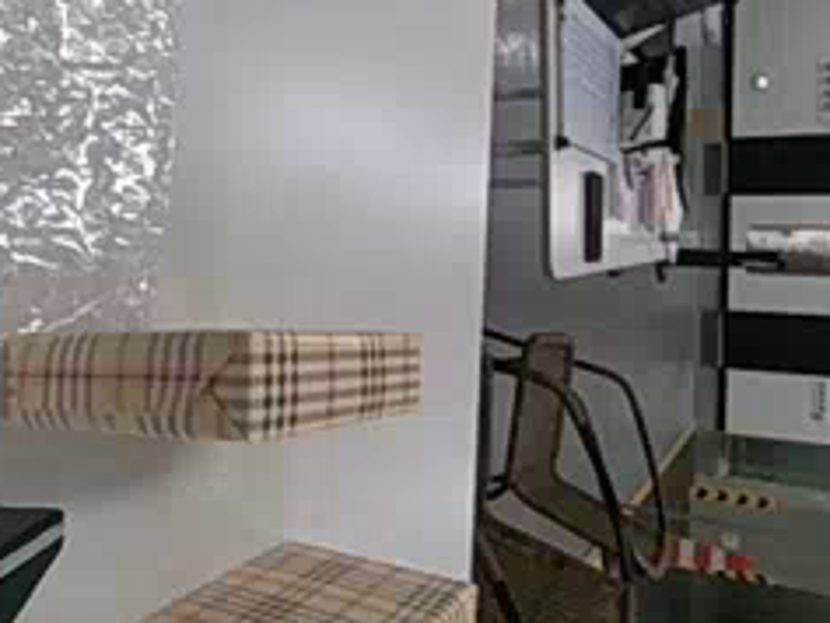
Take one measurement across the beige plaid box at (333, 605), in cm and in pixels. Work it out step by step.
Physical size ≈ 13.1 cm
Endpoints: (169, 605), (474, 605)
Apparent size = 474 - 169 = 305 px
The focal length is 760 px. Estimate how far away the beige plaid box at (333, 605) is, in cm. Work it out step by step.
Depth = focal length * physical size / apparent size = 760 * 13.1 / 305 = 32.6 cm
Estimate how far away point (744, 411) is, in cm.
917.7
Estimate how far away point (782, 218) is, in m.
9.278
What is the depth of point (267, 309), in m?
0.383
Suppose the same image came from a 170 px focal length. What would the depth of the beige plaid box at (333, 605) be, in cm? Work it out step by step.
Depth = focal length * physical size / apparent size = 170 * 13.1 / 305 = 7.3 cm
